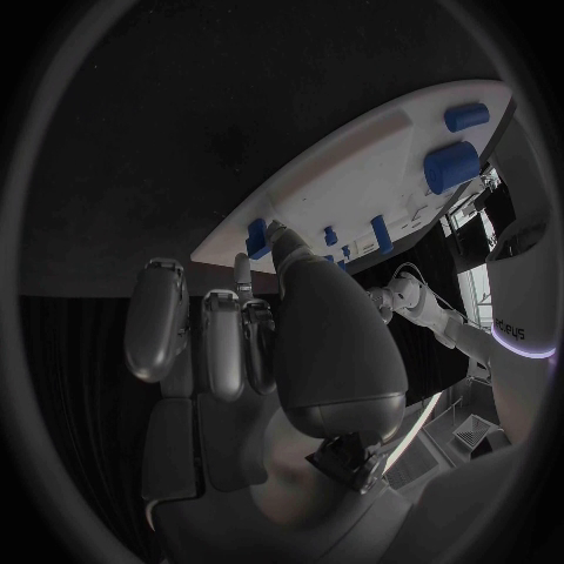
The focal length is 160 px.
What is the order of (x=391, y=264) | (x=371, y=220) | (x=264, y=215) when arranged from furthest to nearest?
(x=391, y=264) → (x=371, y=220) → (x=264, y=215)

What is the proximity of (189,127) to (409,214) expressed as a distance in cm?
27.7

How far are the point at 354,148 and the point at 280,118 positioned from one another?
0.047m

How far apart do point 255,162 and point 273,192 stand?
0.072ft

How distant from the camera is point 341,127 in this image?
0.261 feet

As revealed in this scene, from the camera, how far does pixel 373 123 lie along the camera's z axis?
69mm

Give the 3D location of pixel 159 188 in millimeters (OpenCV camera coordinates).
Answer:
(-81, -51, 82)

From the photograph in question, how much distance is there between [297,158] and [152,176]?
0.322 ft

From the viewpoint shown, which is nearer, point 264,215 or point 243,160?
point 243,160

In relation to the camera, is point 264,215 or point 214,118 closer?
point 214,118

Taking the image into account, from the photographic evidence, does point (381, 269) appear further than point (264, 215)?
Yes

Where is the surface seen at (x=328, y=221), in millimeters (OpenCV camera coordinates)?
(50, -48, 148)

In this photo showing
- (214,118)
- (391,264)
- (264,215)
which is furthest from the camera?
(391,264)

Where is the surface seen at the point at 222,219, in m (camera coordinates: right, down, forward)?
(-0.050, -0.045, 0.134)

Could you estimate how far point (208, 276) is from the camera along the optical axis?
0.238 meters

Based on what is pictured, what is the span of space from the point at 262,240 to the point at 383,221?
0.151m

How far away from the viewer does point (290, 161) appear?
9.9 centimetres

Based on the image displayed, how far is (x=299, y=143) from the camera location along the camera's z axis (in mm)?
88

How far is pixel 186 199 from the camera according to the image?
3.95 inches

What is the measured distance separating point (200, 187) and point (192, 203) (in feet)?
0.053

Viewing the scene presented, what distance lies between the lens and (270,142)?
0.275ft

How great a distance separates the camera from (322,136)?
0.086 m

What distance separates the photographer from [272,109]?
66 mm
